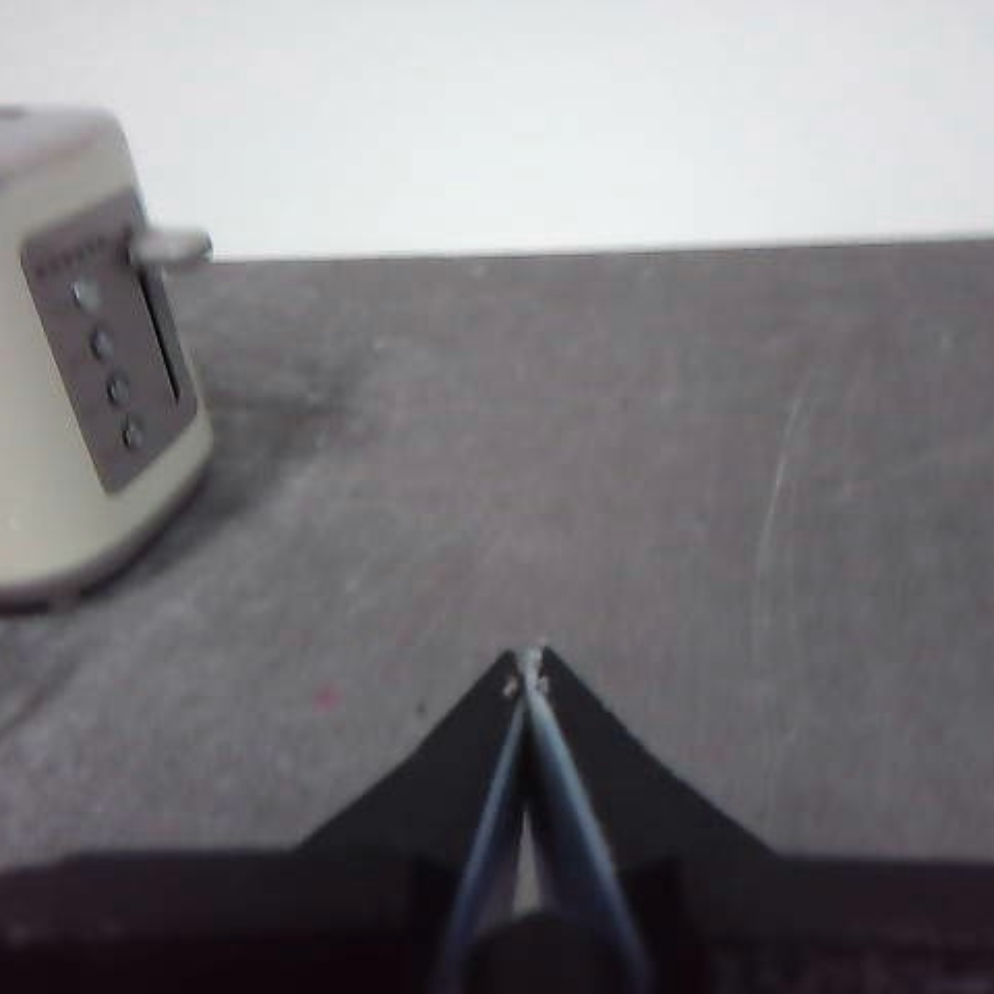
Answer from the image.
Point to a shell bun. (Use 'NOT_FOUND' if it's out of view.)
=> NOT_FOUND
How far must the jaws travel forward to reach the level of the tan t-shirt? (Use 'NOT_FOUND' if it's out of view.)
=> NOT_FOUND
